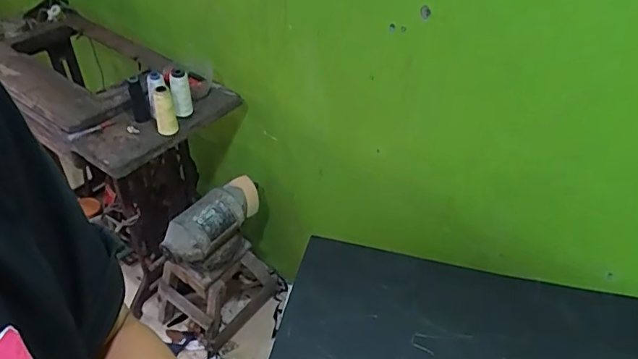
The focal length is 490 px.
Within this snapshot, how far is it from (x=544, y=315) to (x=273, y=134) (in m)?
0.824

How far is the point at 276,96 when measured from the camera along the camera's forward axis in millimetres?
1310

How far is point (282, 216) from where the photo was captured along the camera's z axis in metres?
1.448

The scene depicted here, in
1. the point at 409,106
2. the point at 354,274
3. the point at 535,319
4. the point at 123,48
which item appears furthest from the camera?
the point at 123,48

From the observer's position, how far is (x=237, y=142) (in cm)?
147.1

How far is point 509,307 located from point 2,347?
734 millimetres

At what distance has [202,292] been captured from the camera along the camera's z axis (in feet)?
4.482

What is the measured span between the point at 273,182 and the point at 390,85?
1.766ft

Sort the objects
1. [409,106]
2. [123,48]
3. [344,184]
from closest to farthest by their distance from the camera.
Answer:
[409,106]
[344,184]
[123,48]

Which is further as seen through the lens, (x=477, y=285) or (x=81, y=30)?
(x=81, y=30)

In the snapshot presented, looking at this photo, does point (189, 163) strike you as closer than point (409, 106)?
No

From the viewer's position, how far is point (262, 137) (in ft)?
4.534

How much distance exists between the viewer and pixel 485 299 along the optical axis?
0.796 metres

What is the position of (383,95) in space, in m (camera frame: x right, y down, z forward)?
(0.138, -0.178, 1.051)

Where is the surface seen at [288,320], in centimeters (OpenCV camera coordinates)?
(-4.7, 22.1, 77.4)

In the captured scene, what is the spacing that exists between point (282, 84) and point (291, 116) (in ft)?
0.291

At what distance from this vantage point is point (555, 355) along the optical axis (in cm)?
71.6

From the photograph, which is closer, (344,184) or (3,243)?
(3,243)

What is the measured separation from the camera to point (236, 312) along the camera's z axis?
1613 mm

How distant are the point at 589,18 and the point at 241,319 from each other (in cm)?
136.1

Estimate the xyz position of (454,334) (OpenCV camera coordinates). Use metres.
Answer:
(0.206, 0.236, 0.750)

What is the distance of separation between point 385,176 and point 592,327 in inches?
21.77

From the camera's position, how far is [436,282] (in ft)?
2.710
